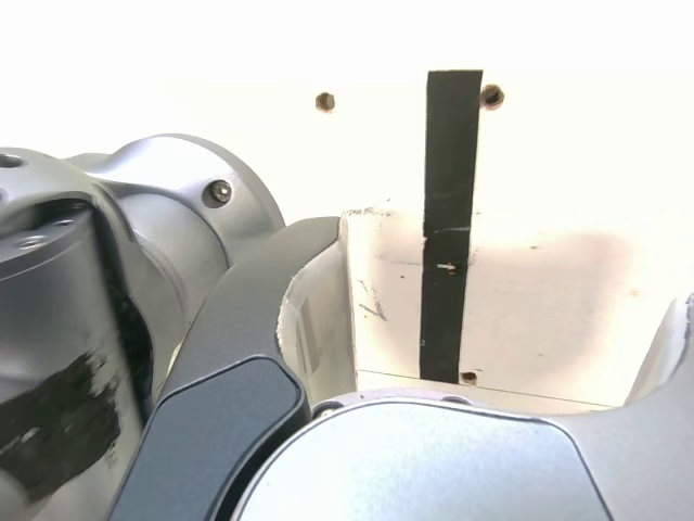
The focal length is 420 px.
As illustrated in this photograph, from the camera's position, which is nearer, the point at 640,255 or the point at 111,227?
the point at 111,227

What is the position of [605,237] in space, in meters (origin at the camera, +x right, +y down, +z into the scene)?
(0.104, -0.009, 0.167)

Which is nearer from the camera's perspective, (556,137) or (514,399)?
(556,137)

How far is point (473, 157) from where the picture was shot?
6.55 inches

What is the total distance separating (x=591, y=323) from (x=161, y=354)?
178 millimetres

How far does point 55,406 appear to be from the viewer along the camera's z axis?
11.4cm

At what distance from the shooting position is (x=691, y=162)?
0.148 meters

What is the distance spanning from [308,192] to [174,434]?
140 millimetres

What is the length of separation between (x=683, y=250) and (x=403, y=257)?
0.109m

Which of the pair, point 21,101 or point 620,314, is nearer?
point 620,314

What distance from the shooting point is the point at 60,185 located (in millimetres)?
113

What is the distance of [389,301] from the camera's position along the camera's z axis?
207 mm

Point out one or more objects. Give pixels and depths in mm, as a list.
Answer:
- strip [447, 207]: 178 mm

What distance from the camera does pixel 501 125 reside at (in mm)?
158

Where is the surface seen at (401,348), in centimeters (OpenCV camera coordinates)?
(3.0, 4.5, 21.8)

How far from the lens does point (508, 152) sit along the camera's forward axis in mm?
162

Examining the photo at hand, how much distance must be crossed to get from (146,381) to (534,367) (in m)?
0.171

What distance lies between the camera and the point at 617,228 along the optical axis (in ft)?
0.539
